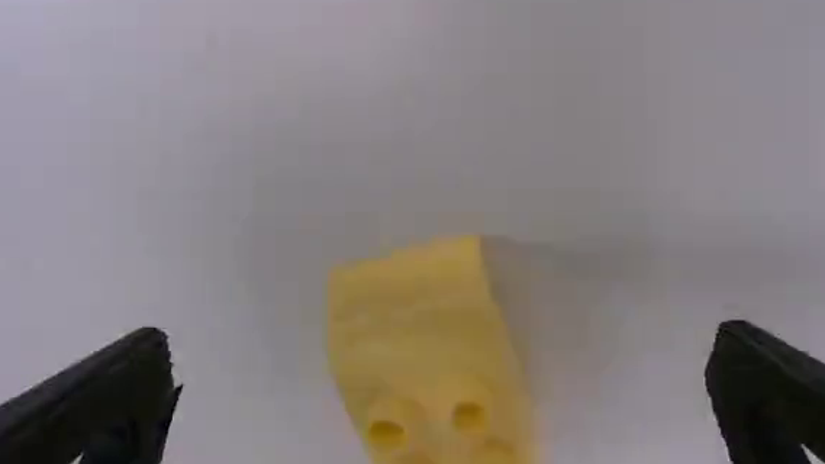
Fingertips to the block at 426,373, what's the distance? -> 1.0 cm
